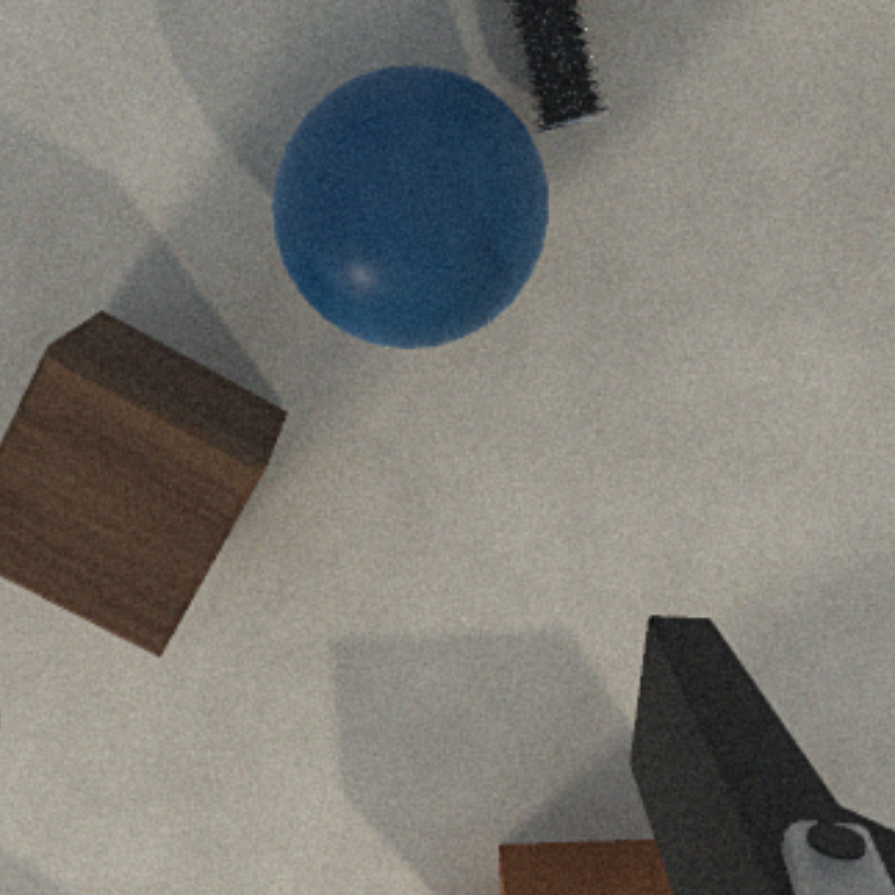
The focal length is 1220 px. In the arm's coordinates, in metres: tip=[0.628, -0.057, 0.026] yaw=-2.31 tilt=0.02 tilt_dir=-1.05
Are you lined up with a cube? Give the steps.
Cube: at (120, 480)
Spot straight below the gripper: (339, 517)
Gap right in the picture ≈ -0.029 m
Gap up in the picture ≈ 0.015 m
Picture right, in the arm's axes = (cos(yaw), sin(yaw)) = (cos(-2.31), sin(-2.31)) = (-0.674, -0.739)
Picture up, in the arm's axes = (-sin(yaw), cos(yaw)) = (0.739, -0.674)
Move = gap right * picture right + gap up * picture up = -0.029 * (-0.674, -0.739) + 0.015 * (0.739, -0.674) = (0.031, 0.011) m
Goal = tip + move = (0.628, -0.057) + (0.031, 0.011) = (0.659, -0.046) m
Length of the move = sqrt(0.031^2 + 0.011^2) = 0.033 m
Lined up (within 0.02 m)? 0.033 >= 0.02, so no
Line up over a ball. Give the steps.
Ball: at (411, 206)
Spot straight below the gripper: (339, 517)
Gap right in the picture ≈ 0.010 m
Gap up in the picture ≈ 0.056 m
Picture right, in the arm's axes = (cos(yaw), sin(yaw)) = (cos(-2.31), sin(-2.31)) = (-0.674, -0.739)
Picture up, in the arm's axes = (-sin(yaw), cos(yaw)) = (0.739, -0.674)
Move = gap right * picture right + gap up * picture up = 0.010 * (-0.674, -0.739) + 0.056 * (0.739, -0.674) = (0.035, -0.045) m
Goal = tip + move = (0.628, -0.057) + (0.035, -0.045) = (0.663, -0.102) m
Length of the move = sqrt(0.035^2 + (-0.045)^2) = 0.057 m
Already lined up (within 0.02 m)? 0.057 >= 0.02, so no
